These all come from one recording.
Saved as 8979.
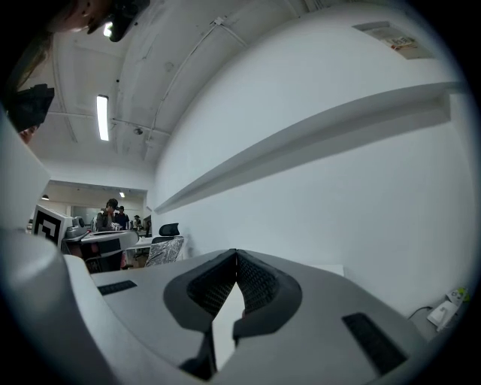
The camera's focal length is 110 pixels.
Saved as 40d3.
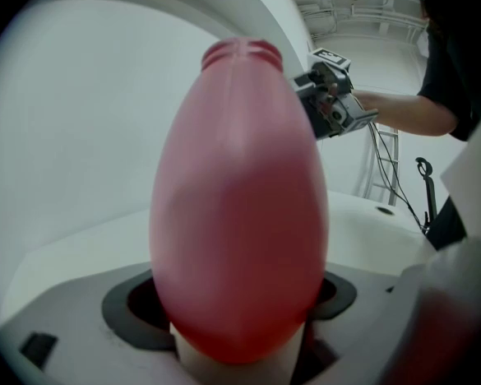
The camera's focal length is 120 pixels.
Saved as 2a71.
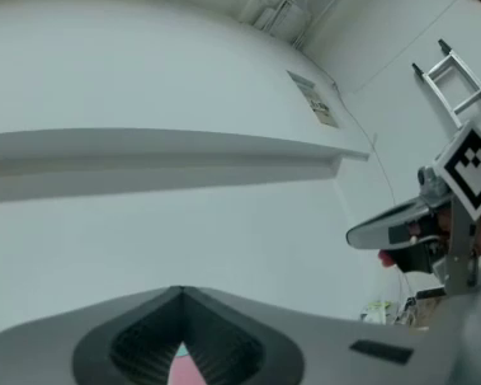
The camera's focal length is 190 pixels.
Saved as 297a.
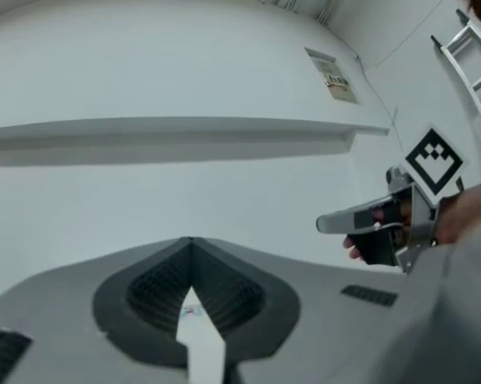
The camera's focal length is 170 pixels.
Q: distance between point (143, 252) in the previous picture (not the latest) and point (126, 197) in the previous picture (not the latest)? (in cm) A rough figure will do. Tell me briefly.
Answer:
roughly 19cm
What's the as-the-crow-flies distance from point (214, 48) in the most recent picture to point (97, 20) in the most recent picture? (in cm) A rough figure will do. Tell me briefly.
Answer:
About 83cm.
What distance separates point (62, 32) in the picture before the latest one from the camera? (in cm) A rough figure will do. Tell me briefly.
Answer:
Close to 46cm.
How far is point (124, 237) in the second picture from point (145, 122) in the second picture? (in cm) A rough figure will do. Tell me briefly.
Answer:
Around 24cm, point to point.
